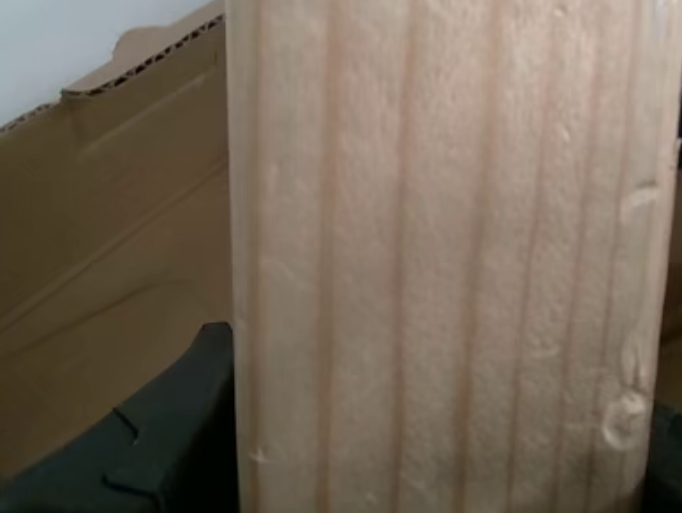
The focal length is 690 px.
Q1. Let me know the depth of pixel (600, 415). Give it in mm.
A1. I'd say 65 millimeters.

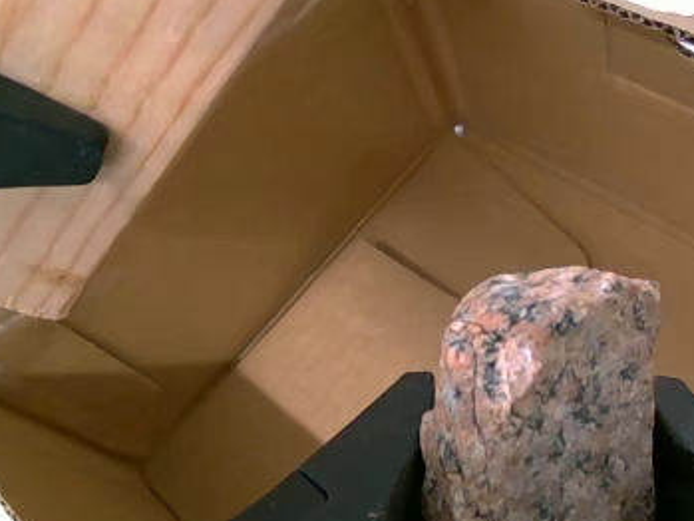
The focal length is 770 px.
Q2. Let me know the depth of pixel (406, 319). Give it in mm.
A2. I'd say 299 millimeters.

